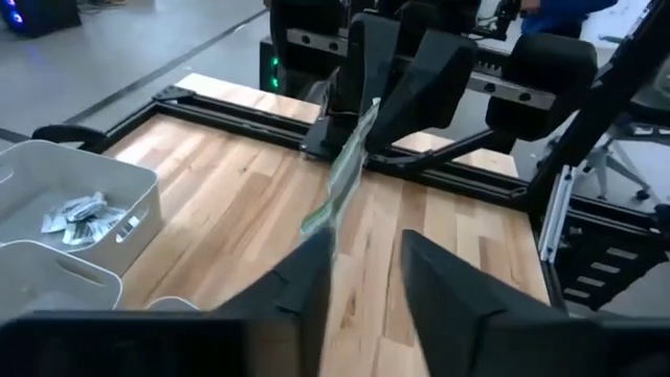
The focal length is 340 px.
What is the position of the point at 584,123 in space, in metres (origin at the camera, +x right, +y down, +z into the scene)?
(0.354, -0.097, 0.480)

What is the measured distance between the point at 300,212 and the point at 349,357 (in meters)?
0.227

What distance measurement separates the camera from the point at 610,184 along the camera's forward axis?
7.604 ft

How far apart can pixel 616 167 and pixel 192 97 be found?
9.116ft

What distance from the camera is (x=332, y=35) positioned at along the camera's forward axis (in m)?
0.226

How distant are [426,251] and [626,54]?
0.513 metres

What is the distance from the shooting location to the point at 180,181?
53.7 centimetres

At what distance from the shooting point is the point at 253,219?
501 millimetres

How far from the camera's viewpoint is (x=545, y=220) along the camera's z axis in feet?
1.773

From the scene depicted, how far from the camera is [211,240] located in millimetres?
463

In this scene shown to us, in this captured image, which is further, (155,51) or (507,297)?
(155,51)

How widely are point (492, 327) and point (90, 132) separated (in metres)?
0.649

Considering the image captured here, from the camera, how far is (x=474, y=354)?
6.2 cm

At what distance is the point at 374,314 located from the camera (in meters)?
0.415

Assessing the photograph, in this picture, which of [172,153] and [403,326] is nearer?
[403,326]

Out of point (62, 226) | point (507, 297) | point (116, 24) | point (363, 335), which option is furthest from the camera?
point (116, 24)

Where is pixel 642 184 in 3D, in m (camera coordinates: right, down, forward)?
(2.063, -0.042, 2.266)

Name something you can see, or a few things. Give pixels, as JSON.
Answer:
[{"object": "thin green strip", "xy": [345, 172]}]
